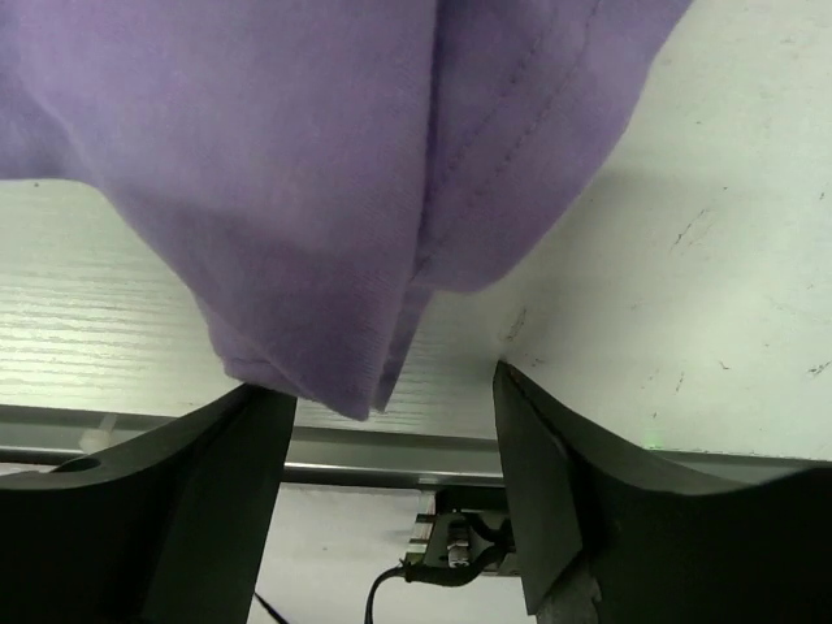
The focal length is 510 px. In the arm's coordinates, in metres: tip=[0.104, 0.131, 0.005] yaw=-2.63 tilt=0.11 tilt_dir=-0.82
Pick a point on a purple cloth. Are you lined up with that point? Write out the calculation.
Purple cloth: at (330, 163)
Spot straight below the gripper: (394, 376)
Offset right in the image ≈ -0.009 m
Offset up in the image ≈ 0.075 m
Image right, in the arm's axes = (cos(yaw), sin(yaw)) = (cos(-2.63), sin(-2.63)) = (-0.872, -0.490)
Image up, in the arm's axes = (-sin(yaw), cos(yaw)) = (0.490, -0.872)
Move = offset right × image right + offset up × image up = -0.009 × (-0.872, -0.490) + 0.075 × (0.490, -0.872) = (0.045, -0.061) m
Target = tip + move = (0.104, 0.131) + (0.045, -0.061) = (0.149, 0.070) m
Distance to move = √(0.045² + (-0.061)²) = 0.076 m
Lined up (within 0.02 m)? 0.076 ≥ 0.02, so no
